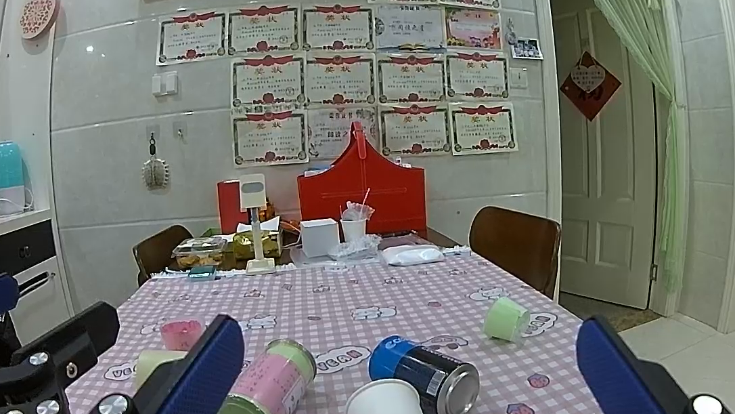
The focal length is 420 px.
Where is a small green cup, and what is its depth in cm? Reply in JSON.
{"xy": [505, 318], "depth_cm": 55.4}
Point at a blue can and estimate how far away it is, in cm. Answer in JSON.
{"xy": [431, 378], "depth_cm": 38.8}
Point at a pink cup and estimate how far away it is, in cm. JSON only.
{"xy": [180, 334], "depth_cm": 45.9}
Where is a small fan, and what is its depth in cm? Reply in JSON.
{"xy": [254, 225], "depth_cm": 99.7}
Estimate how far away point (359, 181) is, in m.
1.34
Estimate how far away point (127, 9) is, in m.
1.26
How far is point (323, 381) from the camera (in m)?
0.49
